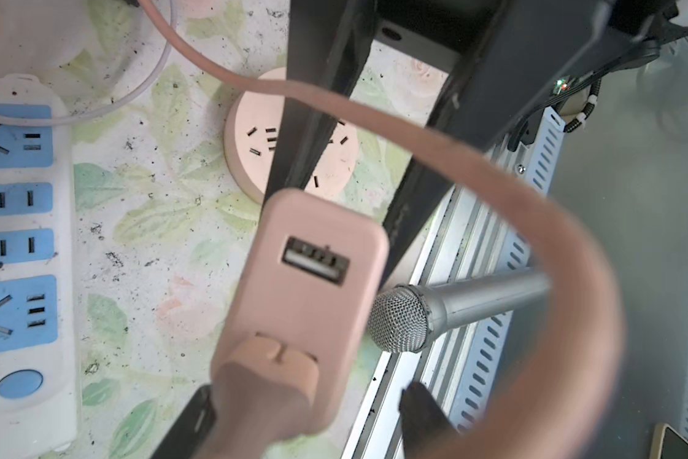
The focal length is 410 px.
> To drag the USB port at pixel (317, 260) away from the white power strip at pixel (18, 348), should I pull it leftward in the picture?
No
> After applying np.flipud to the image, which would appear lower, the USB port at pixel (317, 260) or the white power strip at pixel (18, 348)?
The USB port
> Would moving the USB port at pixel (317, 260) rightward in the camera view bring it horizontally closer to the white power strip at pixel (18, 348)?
No
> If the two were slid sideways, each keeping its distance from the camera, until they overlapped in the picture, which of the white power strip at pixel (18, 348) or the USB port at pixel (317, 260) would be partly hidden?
The white power strip
